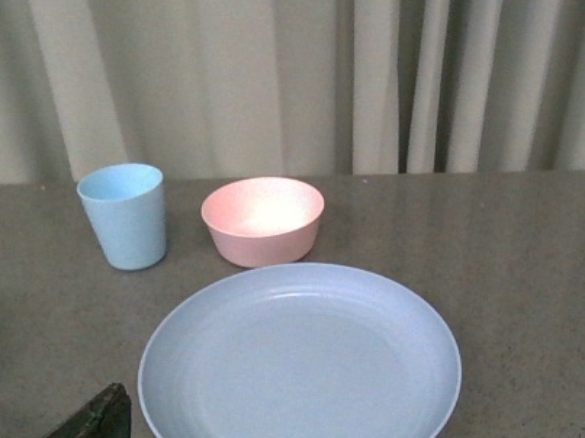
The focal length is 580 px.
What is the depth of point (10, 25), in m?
0.647
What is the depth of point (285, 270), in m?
0.498
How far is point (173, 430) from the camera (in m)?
0.370
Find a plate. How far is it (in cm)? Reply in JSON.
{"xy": [295, 380], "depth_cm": 41.8}
